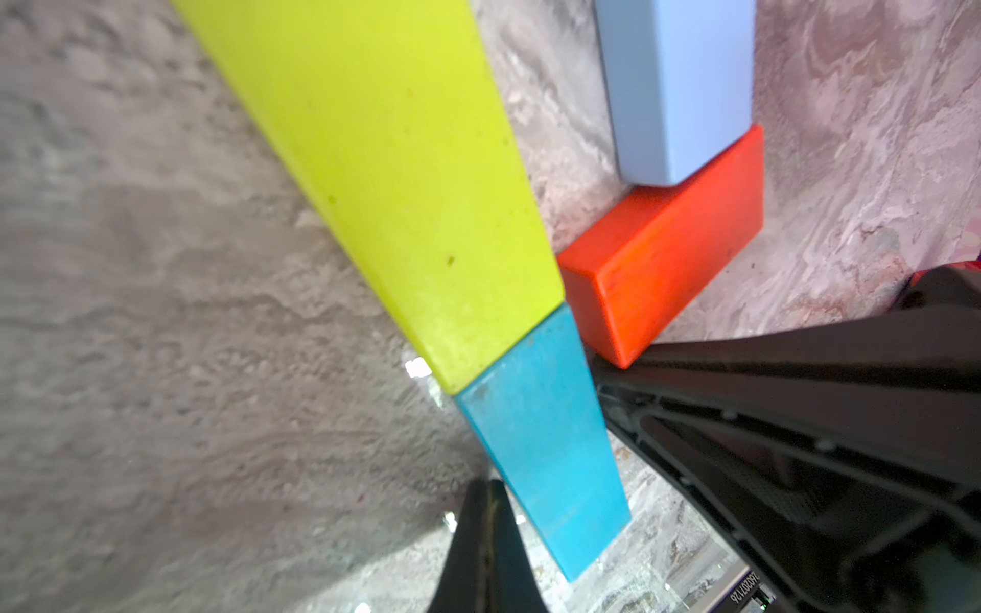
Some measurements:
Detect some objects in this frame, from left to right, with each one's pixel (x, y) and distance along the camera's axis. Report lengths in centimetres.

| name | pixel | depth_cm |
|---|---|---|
| yellow block | [389, 116] | 4.4 |
| light blue block | [536, 412] | 7.5 |
| red block | [636, 268] | 7.6 |
| light blue block | [679, 73] | 6.5 |

